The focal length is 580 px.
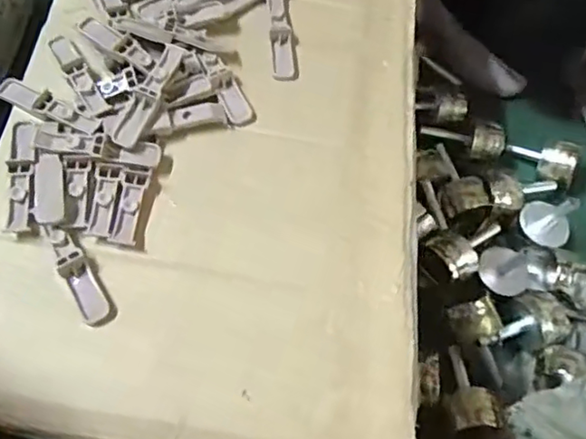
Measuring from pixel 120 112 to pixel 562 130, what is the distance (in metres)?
0.69

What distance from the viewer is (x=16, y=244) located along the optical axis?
41.6 centimetres

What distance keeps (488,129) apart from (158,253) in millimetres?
529

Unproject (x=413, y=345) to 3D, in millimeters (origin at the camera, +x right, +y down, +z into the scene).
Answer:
(85, 89, 443)

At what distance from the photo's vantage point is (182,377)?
1.334ft

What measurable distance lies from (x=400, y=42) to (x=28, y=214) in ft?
1.20

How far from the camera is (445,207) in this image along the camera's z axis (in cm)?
77.5

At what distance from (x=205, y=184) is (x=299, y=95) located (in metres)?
0.12

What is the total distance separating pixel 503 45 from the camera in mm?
876

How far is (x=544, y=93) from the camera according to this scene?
0.88 metres

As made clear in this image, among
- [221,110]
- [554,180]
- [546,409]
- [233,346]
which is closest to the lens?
[233,346]

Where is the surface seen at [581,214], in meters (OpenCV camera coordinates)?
(0.394, -0.011, 0.855)

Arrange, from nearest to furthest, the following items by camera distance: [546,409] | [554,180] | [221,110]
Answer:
[221,110] < [546,409] < [554,180]

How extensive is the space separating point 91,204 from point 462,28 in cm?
66.0

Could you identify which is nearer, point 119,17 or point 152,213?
point 152,213

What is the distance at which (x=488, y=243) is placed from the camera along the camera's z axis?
776 mm

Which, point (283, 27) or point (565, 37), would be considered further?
point (565, 37)

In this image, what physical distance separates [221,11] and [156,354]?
12.23 inches

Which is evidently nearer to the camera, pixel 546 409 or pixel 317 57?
pixel 317 57

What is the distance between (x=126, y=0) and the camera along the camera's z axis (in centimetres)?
51.0

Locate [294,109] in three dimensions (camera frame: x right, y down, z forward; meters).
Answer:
(0.001, -0.097, 0.513)

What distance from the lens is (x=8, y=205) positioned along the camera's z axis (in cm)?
42.4

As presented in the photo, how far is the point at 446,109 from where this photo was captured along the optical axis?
82.2 cm
